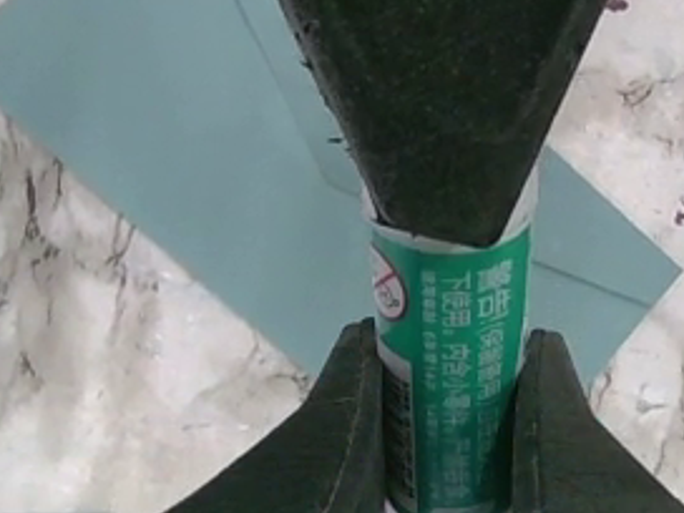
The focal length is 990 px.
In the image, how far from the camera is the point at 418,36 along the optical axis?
0.298ft

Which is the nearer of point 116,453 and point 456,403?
point 456,403

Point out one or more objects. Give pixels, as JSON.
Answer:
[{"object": "green glue stick", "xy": [446, 393]}]

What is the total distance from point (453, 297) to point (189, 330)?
22.0 centimetres

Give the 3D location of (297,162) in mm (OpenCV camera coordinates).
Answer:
(-13, -31, 326)

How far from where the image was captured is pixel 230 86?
1.068 feet

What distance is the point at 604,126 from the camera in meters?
0.336

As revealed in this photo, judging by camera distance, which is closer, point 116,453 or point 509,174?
point 509,174

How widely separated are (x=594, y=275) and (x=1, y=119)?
0.197m

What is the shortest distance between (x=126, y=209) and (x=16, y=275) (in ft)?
0.125

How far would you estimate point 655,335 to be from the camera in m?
0.336

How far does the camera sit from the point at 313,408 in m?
0.110

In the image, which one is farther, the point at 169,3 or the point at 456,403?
the point at 169,3

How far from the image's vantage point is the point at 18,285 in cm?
32.2

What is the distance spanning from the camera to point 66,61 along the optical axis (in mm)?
323

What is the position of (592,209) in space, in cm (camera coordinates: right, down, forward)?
(8.7, -1.6, 33.3)

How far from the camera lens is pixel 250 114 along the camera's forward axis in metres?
0.326

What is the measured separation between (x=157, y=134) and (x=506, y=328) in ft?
0.733
